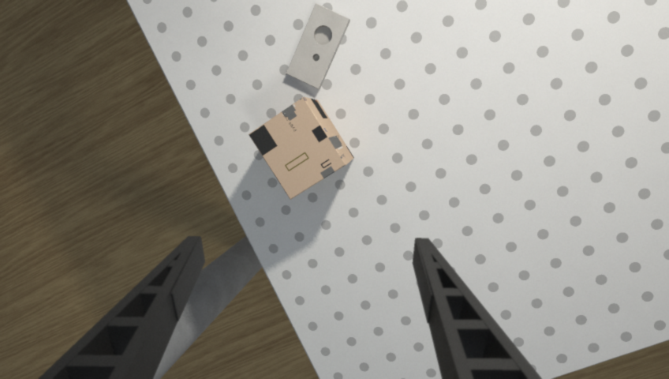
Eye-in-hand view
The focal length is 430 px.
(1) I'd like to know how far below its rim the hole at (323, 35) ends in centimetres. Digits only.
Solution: 0.7
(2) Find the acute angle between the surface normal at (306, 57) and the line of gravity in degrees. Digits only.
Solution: 0
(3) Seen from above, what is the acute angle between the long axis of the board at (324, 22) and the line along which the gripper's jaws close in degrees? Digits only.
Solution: 65
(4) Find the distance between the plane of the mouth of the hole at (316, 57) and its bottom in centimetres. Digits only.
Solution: 0.8
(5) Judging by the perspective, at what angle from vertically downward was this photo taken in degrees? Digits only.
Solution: 12
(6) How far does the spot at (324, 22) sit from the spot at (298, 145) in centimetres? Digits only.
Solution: 13.7
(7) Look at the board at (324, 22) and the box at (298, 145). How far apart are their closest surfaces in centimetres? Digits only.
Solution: 1.1
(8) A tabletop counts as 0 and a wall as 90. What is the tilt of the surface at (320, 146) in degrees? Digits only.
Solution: 0
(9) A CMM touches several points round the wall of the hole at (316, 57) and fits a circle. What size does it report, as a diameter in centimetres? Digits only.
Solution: 0.7
